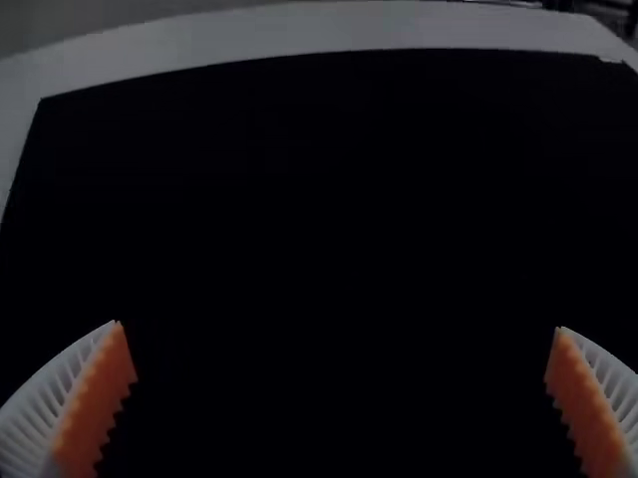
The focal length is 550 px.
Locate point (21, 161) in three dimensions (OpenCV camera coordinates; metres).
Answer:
(-0.389, -0.105, 0.547)

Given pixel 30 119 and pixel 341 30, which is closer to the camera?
pixel 30 119

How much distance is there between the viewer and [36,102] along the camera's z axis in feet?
2.132

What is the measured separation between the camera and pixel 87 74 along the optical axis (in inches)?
27.92

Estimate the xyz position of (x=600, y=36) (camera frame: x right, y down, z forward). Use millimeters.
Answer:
(587, -486, 1036)

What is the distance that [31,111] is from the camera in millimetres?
632

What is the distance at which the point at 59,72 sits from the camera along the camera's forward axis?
718 millimetres

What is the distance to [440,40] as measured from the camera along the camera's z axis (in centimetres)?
85.5

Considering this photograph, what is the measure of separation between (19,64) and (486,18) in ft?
2.963

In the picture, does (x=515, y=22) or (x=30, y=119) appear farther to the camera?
(x=515, y=22)

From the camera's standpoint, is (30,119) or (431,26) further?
(431,26)

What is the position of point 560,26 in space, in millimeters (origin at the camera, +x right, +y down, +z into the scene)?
(476, -489, 1026)

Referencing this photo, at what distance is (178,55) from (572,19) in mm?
905

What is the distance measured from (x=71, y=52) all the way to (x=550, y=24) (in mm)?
961

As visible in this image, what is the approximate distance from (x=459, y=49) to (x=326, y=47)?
22.1 centimetres

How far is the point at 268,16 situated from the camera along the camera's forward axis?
88.5cm

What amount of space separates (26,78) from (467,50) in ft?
2.410

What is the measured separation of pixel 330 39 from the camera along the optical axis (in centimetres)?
81.8

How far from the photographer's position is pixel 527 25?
98.8 cm

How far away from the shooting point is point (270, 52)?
2.519ft

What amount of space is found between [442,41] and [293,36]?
0.247m
